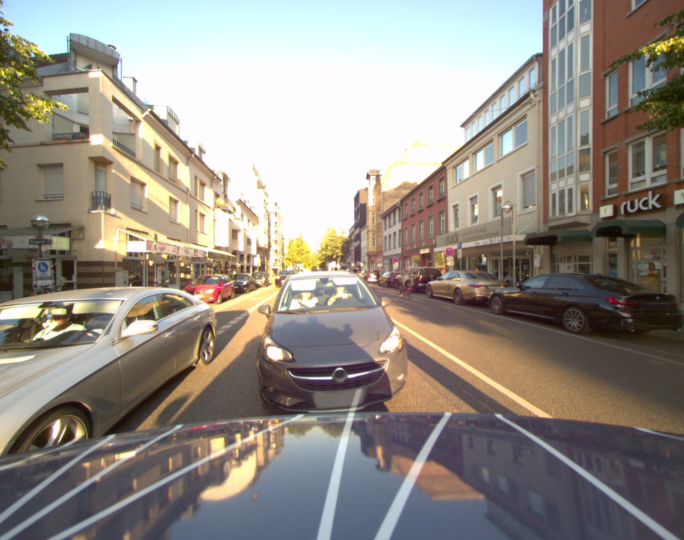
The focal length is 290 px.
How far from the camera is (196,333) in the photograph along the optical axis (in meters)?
4.51

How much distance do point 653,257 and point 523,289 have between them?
21.6 feet

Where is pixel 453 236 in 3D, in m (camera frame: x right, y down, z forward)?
(7.57, -2.29, 19.16)

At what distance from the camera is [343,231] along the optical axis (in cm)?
5827

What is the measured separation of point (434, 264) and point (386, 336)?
23425mm

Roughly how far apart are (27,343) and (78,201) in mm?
13153

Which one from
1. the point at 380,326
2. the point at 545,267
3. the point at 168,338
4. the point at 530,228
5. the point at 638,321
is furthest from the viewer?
the point at 530,228

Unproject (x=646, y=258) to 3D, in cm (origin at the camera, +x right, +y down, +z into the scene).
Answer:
(1125, -43, 1021)

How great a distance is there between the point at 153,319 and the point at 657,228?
12.8m

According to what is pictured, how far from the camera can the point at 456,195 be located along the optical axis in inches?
829

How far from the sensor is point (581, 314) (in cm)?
639

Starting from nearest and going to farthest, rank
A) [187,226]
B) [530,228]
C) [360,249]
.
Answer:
1. [530,228]
2. [187,226]
3. [360,249]

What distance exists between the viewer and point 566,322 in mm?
6682

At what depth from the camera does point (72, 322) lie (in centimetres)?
311

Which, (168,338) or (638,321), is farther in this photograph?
(638,321)

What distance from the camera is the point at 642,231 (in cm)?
821

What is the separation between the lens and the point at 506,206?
15551 millimetres

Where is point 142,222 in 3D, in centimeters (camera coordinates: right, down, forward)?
(-1091, -261, 1605)

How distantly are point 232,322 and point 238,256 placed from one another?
94.4ft

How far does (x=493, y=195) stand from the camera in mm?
16918

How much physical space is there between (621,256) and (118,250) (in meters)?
20.9

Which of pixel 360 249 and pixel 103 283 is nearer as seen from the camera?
pixel 103 283

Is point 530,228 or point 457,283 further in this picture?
point 530,228
